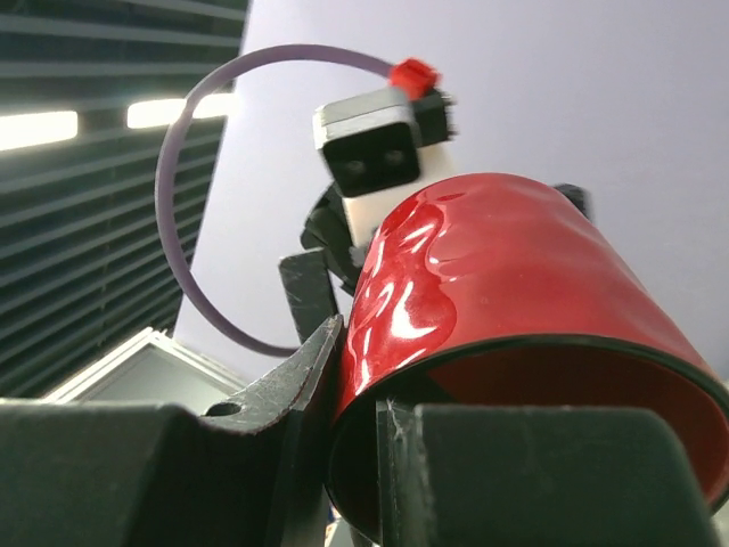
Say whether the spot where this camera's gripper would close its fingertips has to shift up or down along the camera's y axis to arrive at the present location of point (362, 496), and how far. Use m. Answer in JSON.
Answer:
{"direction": "down", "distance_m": 0.040}

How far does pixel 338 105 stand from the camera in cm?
19.1

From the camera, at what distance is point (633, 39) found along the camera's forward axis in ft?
1.78

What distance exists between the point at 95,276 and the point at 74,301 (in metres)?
0.19

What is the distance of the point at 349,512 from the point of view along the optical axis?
4.35 inches

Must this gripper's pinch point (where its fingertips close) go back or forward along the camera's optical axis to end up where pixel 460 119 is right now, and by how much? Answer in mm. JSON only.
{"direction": "forward", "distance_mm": 491}

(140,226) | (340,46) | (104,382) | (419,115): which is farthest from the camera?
(140,226)

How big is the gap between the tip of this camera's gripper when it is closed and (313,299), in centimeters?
5.2

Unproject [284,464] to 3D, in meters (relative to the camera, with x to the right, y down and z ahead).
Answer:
(-0.012, 0.027, 0.061)

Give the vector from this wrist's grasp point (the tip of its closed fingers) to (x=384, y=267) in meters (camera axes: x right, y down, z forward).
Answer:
(0.008, -0.020, -0.031)

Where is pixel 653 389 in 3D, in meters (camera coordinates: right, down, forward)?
(0.075, 0.032, 0.119)

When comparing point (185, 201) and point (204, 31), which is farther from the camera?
point (185, 201)

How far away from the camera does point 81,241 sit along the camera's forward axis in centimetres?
258.1

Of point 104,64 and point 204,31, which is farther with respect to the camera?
point 204,31

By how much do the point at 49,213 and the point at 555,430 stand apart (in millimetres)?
2861

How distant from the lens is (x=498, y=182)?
0.417ft

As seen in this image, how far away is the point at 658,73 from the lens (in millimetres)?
548

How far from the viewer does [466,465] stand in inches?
1.22

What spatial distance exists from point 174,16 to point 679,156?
265.2 cm

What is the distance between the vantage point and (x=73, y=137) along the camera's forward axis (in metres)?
2.15

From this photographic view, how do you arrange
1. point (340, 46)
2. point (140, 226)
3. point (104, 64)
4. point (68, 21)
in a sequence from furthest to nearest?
point (140, 226)
point (104, 64)
point (68, 21)
point (340, 46)

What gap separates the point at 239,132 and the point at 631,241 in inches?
25.05

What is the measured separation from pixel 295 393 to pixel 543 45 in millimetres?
630

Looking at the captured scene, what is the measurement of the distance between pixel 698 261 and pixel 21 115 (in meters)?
2.35

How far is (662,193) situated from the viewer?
597 mm

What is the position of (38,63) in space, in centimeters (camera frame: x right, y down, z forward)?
(-142.4, -88.4, 188.3)

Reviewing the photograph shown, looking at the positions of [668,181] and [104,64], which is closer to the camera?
[668,181]
